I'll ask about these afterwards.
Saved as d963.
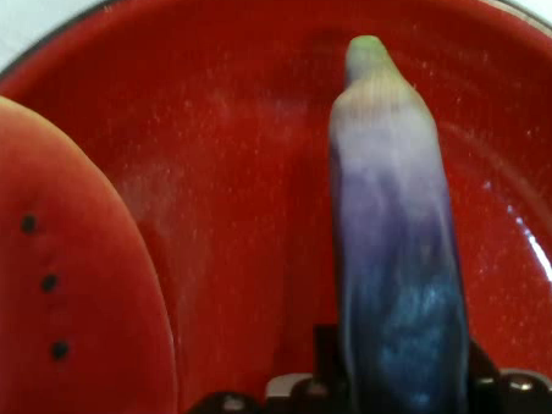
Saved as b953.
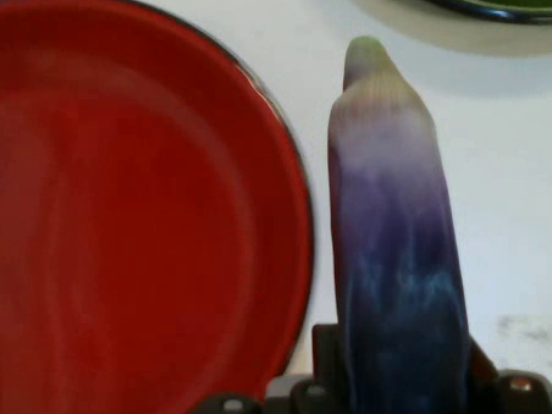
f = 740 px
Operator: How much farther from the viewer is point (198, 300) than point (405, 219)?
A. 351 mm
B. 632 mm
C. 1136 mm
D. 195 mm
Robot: D.
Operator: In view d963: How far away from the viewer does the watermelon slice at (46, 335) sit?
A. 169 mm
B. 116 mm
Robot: A.
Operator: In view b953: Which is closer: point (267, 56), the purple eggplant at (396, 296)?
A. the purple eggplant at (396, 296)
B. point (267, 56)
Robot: A.
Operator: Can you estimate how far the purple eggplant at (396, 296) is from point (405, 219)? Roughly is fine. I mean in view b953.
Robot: 15 mm
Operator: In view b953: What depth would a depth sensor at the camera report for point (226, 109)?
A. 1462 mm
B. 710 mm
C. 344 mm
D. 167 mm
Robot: C.
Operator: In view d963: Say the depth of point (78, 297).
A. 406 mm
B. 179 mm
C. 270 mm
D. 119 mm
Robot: B.
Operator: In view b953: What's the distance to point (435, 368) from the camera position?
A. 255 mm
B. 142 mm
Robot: B.
